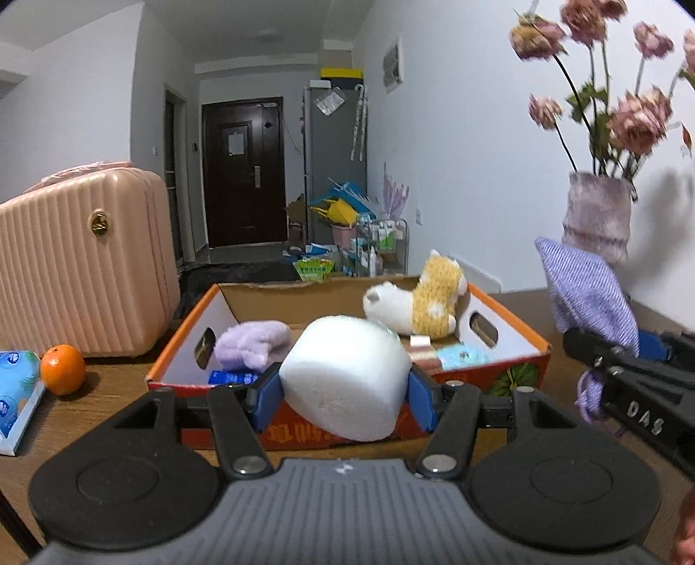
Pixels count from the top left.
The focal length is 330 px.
**Question:** If someone accidentally deleted half the image and the part of the box seen at column 184, row 365 survived, which half went, left or right?
**Answer:** right

**Question:** Which side of the image centre has room free of the box seen at column 184, row 365, right or left?
**Answer:** right

